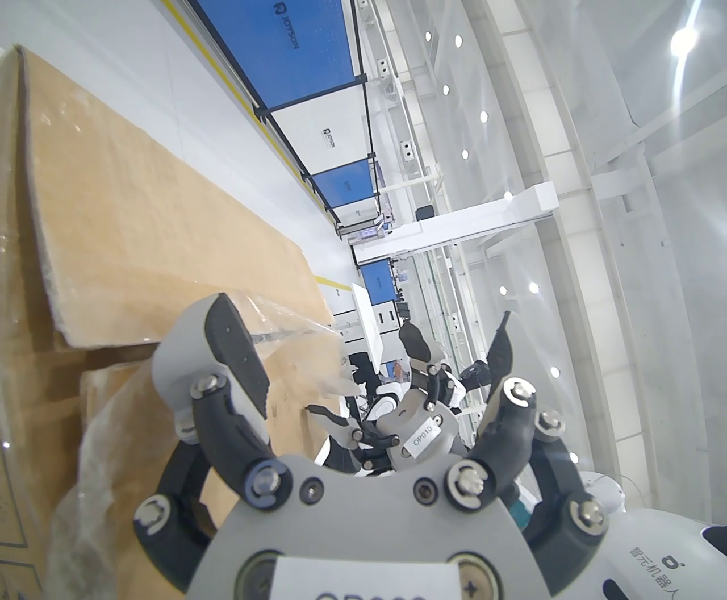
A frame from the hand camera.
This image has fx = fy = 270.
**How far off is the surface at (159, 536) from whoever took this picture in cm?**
Maybe 6.1 centimetres.

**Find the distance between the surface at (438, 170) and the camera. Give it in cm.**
Approximately 645.0 centimetres.

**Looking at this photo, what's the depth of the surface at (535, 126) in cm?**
Its depth is about 441.5 centimetres.

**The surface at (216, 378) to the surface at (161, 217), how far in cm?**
Around 9.5 centimetres, point to point.

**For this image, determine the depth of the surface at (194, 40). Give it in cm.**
It's about 160.6 centimetres away.

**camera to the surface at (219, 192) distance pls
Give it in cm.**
About 19.4 centimetres.

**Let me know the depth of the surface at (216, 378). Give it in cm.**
The surface at (216, 378) sits about 7.8 centimetres away.

